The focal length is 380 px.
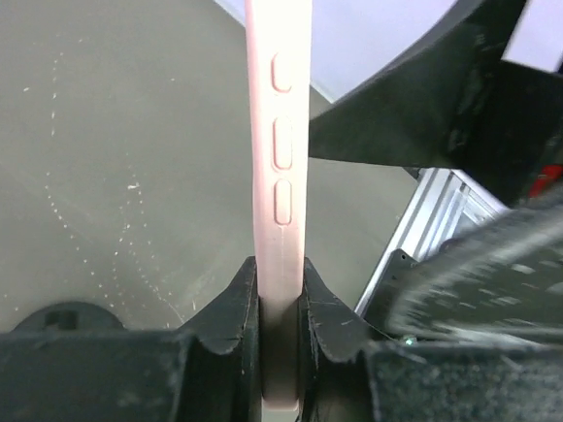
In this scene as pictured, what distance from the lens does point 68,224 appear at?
398mm

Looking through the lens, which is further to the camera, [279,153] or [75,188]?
[75,188]

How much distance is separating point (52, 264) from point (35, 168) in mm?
110

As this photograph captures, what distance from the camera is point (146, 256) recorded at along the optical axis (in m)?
0.417

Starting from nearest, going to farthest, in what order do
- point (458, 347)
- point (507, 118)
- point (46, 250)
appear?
point (458, 347), point (507, 118), point (46, 250)

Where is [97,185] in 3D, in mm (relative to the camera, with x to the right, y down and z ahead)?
(-208, -28, 425)

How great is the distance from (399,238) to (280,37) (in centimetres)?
54.3

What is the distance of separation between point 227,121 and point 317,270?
23.8cm

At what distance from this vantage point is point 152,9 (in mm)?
551

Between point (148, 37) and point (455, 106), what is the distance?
0.493m

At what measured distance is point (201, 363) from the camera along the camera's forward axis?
42mm

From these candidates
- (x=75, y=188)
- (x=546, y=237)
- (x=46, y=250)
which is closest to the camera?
(x=546, y=237)

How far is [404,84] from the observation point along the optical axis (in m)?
0.150

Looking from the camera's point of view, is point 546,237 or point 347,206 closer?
point 546,237

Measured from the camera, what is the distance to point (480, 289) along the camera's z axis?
75 millimetres

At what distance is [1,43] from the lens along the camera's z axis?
0.442 meters

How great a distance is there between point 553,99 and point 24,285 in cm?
42.8

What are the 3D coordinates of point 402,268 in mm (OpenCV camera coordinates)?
(174, 83, 545)

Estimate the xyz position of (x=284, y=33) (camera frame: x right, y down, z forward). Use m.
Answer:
(0.001, -0.032, 0.068)

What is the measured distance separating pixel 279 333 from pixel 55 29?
540 millimetres

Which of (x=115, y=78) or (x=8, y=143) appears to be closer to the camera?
(x=8, y=143)

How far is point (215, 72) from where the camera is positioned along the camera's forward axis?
1.812ft

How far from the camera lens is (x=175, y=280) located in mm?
420
